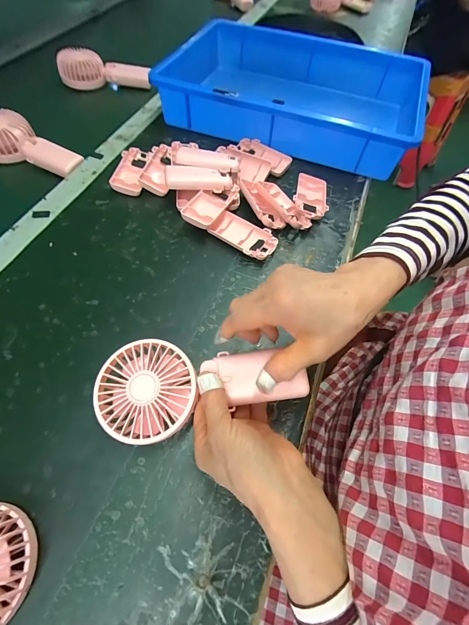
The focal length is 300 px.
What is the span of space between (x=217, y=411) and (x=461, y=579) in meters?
0.16

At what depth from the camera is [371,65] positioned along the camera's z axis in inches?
23.34

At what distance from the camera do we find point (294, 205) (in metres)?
0.43

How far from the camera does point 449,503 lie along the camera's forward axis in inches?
6.35

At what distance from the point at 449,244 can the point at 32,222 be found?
494mm

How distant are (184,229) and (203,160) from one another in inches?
4.22

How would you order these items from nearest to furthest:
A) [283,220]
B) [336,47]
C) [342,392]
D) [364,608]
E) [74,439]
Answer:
[364,608] → [74,439] → [342,392] → [283,220] → [336,47]

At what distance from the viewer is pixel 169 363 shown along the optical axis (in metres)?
0.27

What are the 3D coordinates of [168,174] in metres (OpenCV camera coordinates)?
(-0.091, -0.192, 0.416)

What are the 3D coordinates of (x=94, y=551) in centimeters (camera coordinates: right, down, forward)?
(-11.3, 19.3, 24.2)

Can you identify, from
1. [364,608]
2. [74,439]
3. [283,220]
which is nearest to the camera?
[364,608]

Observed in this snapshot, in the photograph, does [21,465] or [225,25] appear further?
[225,25]

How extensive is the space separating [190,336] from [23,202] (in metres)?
0.42

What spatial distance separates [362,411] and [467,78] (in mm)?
1793

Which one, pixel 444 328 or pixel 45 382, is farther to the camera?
pixel 45 382

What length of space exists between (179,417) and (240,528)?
11.0 cm

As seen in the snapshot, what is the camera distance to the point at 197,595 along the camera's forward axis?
232 millimetres

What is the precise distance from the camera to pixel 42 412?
29.2cm

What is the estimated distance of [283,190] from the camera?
466 mm

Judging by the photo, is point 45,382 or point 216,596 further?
point 45,382

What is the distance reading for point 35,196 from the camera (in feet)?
1.67

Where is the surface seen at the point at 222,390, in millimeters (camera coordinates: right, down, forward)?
(-10, 65, 250)

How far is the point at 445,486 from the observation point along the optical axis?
0.548 ft
